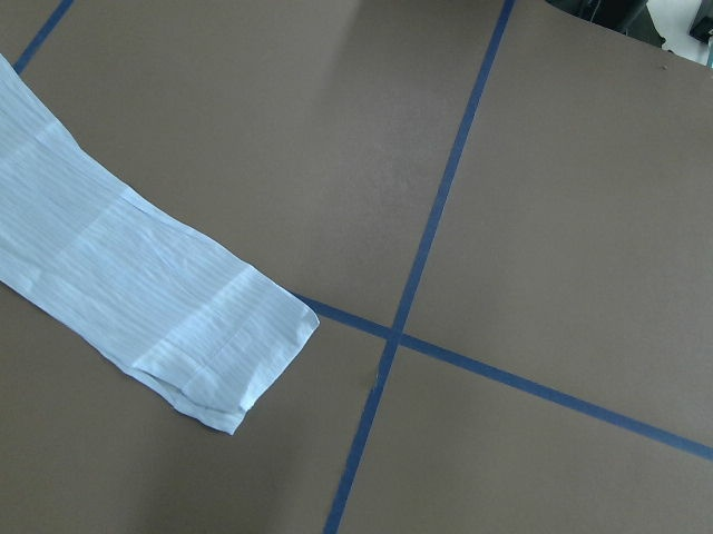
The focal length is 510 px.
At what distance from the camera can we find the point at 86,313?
40.4 cm

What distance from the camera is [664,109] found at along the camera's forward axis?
0.526m

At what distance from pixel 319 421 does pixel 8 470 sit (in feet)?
0.734

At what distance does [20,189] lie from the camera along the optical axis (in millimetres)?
430

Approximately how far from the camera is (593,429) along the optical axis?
1.368ft

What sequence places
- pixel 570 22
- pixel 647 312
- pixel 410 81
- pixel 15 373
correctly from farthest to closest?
1. pixel 570 22
2. pixel 410 81
3. pixel 647 312
4. pixel 15 373

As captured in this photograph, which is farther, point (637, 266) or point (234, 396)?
point (637, 266)

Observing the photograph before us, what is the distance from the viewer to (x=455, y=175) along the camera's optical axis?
477mm

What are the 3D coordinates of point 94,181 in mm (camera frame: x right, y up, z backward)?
(-225, 71, -439)

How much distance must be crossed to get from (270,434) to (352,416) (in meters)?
0.064

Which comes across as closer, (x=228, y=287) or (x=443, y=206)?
(x=228, y=287)

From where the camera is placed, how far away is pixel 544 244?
464mm

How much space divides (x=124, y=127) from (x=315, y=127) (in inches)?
6.70

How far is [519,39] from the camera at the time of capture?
53.5 centimetres

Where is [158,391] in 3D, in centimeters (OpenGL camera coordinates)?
(-15.1, -9.6, -39.2)

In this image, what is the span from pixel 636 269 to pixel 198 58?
1.478 feet

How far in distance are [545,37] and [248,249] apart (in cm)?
38.1

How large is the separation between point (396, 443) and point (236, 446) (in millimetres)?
121

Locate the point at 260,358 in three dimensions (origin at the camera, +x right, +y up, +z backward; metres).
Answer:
(-0.077, -0.074, -0.405)

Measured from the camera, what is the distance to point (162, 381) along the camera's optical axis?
1.292 feet

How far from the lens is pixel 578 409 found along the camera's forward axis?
421mm

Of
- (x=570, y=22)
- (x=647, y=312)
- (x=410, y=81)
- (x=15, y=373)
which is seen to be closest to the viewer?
(x=15, y=373)

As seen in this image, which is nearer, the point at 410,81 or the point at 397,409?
the point at 397,409
